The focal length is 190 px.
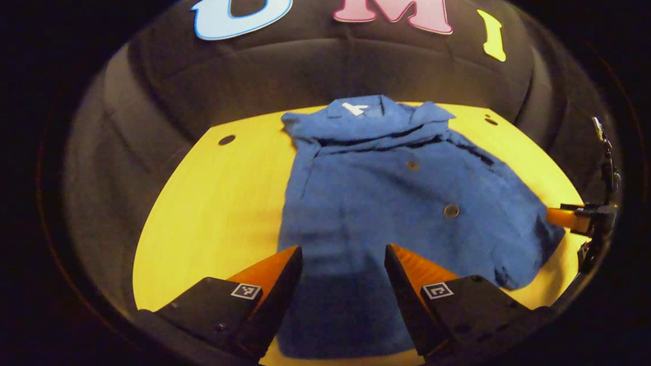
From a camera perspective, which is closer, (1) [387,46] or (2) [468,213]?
(2) [468,213]

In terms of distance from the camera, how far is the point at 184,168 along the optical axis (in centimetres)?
39.6

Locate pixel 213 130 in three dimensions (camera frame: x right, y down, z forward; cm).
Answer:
(-39.8, -21.0, 55.0)

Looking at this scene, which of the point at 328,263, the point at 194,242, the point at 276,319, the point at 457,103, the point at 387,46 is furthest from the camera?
the point at 457,103

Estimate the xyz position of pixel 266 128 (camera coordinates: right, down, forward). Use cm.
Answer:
(-16.4, -16.9, 48.0)

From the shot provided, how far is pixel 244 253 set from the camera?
0.700 feet

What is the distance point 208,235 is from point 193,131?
56.6cm

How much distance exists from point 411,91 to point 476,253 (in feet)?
1.824

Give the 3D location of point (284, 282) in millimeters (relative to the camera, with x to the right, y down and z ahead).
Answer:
(-27, 69, 97)

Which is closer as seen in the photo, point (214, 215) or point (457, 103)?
point (214, 215)

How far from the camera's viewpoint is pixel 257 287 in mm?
78

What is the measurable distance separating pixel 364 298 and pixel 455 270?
10.6 cm

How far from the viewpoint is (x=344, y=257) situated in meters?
0.187

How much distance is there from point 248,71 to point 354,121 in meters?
0.362

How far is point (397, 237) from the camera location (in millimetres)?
198

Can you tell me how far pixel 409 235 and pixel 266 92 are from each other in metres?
0.563

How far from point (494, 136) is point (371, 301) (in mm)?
588

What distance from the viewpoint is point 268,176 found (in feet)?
1.065

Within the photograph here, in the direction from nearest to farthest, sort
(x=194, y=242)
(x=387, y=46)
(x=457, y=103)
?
(x=194, y=242) → (x=387, y=46) → (x=457, y=103)

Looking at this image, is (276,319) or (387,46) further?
(387,46)

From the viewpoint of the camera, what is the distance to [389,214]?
0.223 m

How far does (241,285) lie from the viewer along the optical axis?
7.6 centimetres

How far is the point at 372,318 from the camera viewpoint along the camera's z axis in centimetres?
12.8
